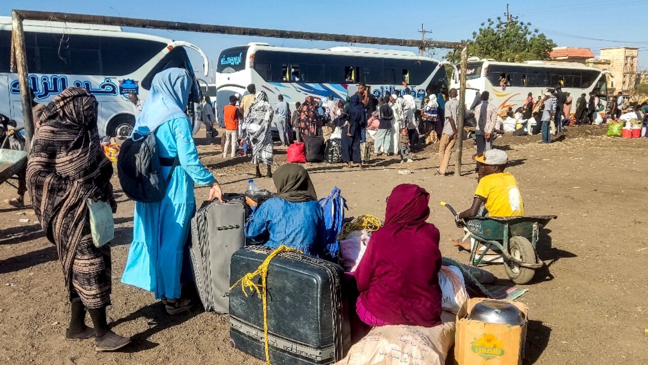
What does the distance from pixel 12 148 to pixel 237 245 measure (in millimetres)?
5891

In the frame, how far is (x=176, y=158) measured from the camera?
4027mm

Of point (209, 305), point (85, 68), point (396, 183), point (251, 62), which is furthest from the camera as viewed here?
point (251, 62)

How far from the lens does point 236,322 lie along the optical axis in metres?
3.65

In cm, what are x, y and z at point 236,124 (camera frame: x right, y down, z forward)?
(-224, -148, 1355)

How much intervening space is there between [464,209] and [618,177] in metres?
4.83

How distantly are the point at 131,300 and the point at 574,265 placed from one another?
4.35 m

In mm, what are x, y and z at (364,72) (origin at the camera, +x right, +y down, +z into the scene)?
(1771, -4786, 23047)

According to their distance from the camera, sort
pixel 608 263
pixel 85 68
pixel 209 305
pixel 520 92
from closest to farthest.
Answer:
1. pixel 209 305
2. pixel 608 263
3. pixel 85 68
4. pixel 520 92

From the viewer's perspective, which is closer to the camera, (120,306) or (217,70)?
(120,306)

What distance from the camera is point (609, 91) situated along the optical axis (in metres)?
36.0

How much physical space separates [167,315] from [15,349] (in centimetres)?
109

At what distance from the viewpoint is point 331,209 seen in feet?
14.4

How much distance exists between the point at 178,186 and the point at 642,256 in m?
4.91

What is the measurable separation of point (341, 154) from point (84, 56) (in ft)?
28.8

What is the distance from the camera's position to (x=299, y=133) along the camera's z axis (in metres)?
16.7

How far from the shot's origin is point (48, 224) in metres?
3.57

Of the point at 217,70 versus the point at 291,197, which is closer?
the point at 291,197

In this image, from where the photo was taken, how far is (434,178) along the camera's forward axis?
10.7 m

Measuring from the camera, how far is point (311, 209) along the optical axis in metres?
3.87

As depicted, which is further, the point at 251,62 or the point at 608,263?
the point at 251,62

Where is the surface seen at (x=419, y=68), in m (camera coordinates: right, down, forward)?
(4.47, -5.32, 24.70)

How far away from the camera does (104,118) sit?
643 inches
